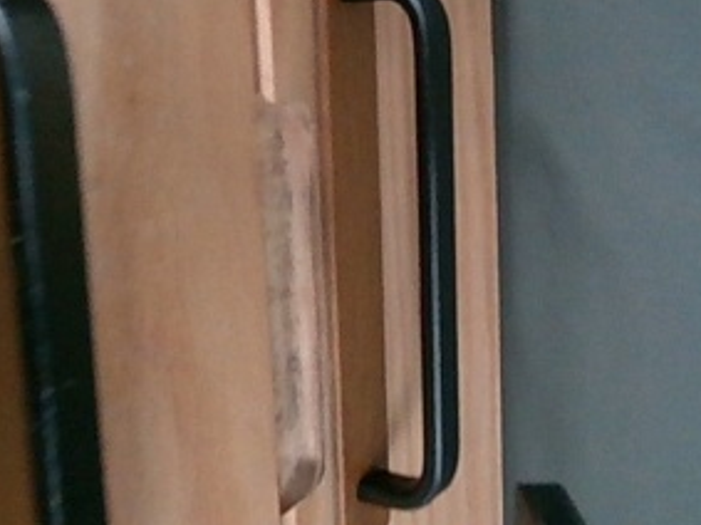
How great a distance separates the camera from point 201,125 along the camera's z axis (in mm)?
227

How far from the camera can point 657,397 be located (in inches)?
15.76

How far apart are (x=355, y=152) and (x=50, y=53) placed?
0.467 feet

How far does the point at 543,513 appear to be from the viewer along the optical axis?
0.13m

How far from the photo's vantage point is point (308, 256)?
0.889ft

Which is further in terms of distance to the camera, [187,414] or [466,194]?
[466,194]

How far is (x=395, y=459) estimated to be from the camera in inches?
12.52

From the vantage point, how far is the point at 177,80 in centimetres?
21.9

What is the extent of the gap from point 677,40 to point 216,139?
0.693 feet

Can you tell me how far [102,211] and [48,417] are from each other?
0.195ft

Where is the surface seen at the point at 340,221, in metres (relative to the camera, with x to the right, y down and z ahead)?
(-0.003, -0.012, 0.277)

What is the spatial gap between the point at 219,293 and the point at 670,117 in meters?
0.21

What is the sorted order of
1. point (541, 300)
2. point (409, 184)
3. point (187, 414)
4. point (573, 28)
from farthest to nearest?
point (541, 300) → point (573, 28) → point (409, 184) → point (187, 414)

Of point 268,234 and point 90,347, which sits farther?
point 268,234

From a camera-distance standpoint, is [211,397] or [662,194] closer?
[211,397]

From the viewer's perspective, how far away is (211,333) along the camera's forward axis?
0.777ft

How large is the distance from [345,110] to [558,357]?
0.19 meters

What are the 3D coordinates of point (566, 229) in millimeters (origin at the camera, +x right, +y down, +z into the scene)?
(89, -15, 403)

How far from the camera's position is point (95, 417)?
162 millimetres

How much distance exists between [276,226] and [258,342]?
31mm

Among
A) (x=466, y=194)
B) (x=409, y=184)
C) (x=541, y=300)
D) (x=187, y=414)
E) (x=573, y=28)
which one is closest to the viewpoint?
(x=187, y=414)

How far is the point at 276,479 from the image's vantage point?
26.6 centimetres

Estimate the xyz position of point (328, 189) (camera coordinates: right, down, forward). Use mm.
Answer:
(-7, -21, 272)
